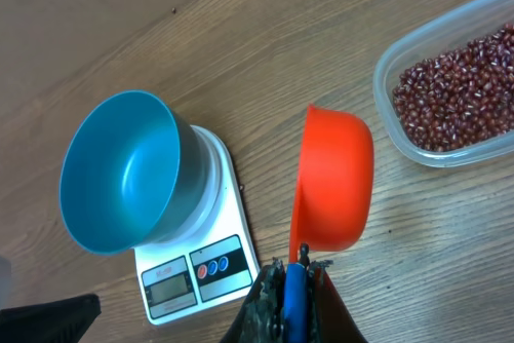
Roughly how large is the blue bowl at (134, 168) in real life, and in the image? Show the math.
Actual size ≈ 16.8 cm
Edge pixels: (74, 238), (180, 118)
Size in pixels = √((180 − 74)² + (238 − 118)²) = 160 px
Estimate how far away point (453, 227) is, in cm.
30.0
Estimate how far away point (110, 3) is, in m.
0.483
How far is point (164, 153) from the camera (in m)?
0.397
